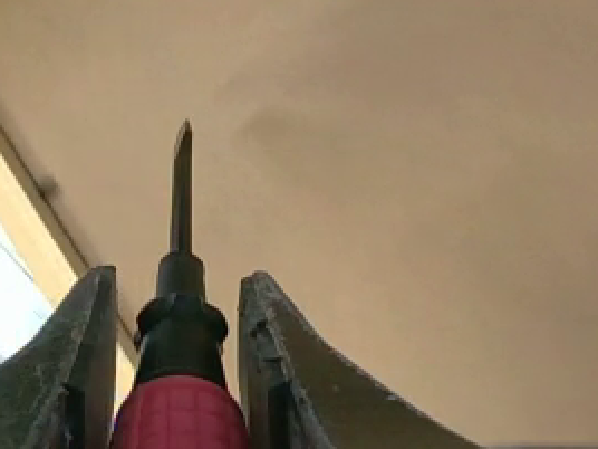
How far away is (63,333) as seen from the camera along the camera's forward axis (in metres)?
0.113

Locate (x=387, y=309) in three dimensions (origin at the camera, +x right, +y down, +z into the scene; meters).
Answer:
(0.023, 0.023, 0.242)

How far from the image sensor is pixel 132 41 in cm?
25.3

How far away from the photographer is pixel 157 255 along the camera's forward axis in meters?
0.262

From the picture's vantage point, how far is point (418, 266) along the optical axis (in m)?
0.237

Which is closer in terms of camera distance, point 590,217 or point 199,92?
point 590,217

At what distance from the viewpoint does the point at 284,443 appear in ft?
0.297

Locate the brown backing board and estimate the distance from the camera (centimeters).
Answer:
(552, 52), 21.7 centimeters

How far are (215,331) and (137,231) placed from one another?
12.9 centimetres

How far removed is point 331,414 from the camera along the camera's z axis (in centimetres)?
8.9

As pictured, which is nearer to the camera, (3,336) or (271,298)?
(271,298)

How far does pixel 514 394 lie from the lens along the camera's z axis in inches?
9.26

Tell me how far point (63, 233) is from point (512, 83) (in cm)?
14.3

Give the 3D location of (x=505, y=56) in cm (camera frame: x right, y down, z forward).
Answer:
(5.0, -4.1, 22.0)

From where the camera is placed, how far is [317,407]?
9.1 cm

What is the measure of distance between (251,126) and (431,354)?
0.079 m

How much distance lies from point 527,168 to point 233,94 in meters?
0.081

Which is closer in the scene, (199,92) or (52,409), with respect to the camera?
(52,409)
